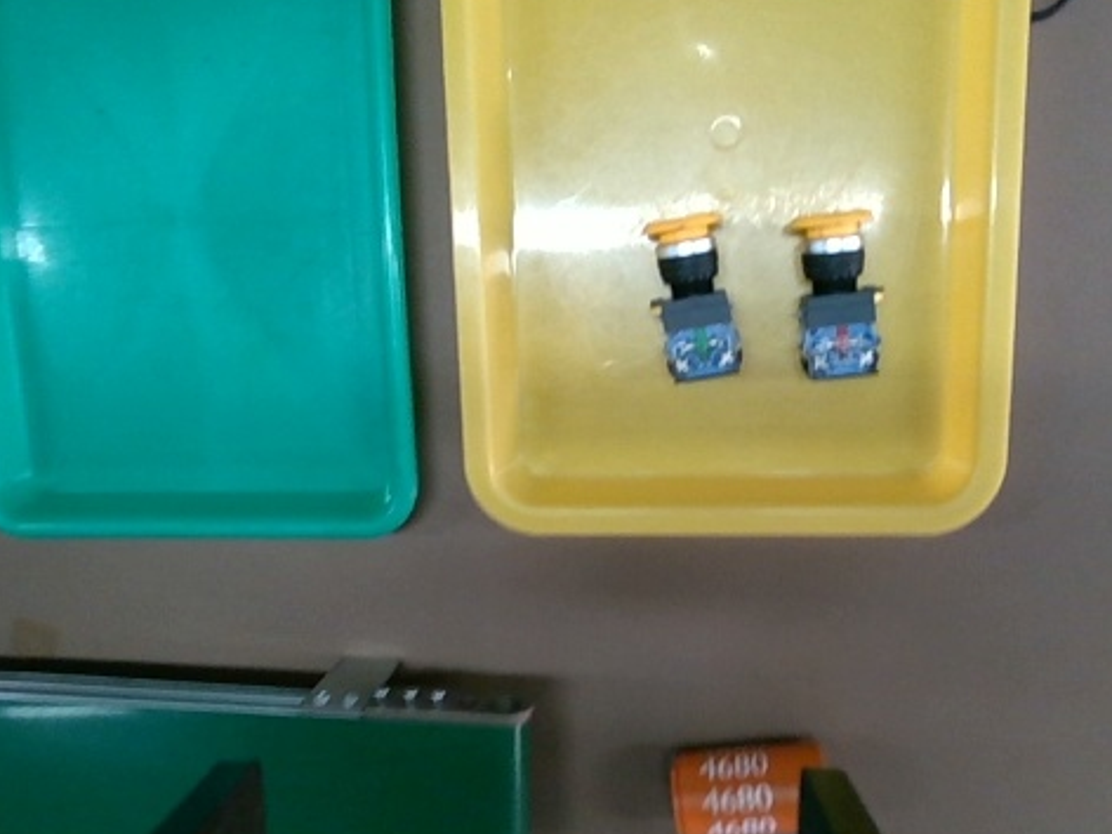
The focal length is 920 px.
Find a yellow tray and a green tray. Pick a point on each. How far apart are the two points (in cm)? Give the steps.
Yellow tray: at (759, 55), depth ≈ 43.7 cm
Green tray: at (151, 67), depth ≈ 46.8 cm
Difference across the image ≈ 30.9 cm
Depth difference = 46.8 − 43.7 = 3.1 cm
Straight-line distance = √(difference across the image² + depth difference²) = √(30.9² + 3.1²) = 31.1 cm
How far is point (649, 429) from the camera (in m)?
0.477
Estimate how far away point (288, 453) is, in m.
0.496
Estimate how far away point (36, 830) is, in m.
0.474
